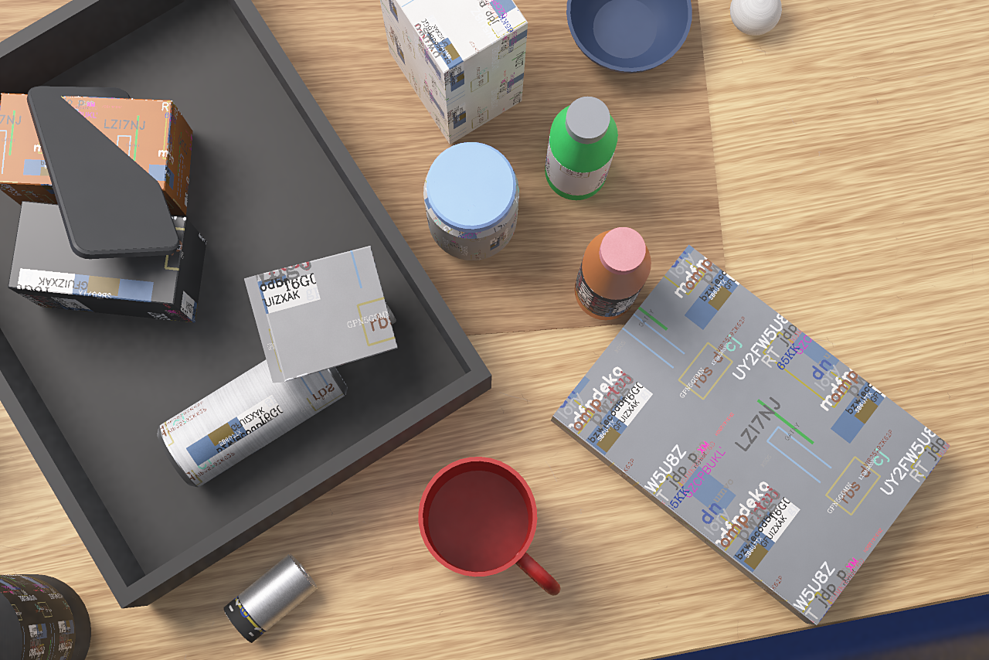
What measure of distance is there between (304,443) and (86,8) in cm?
35.8

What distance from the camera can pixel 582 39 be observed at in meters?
1.088

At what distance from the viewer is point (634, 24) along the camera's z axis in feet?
3.615

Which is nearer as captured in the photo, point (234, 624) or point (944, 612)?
point (234, 624)

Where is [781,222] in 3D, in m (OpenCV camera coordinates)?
(0.222, -0.084, 1.082)

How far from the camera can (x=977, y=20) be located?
1.111 meters

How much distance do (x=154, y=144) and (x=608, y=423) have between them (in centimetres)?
38.6

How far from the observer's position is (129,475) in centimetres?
104.1

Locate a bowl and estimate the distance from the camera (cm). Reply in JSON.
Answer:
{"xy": [629, 31], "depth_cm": 110.1}

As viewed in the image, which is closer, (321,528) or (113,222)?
(113,222)

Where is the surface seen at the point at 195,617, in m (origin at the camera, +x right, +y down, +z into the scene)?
(-0.220, 0.212, 1.029)

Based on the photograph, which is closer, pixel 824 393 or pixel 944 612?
pixel 824 393

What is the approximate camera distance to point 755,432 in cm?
101.8

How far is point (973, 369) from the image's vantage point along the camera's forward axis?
1064 mm

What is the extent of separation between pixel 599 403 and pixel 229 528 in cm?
27.9

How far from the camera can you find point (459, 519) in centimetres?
103.8

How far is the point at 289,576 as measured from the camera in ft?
3.289

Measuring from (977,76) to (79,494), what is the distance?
29.69 inches

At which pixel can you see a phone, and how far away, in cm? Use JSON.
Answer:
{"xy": [99, 182], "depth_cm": 97.9}
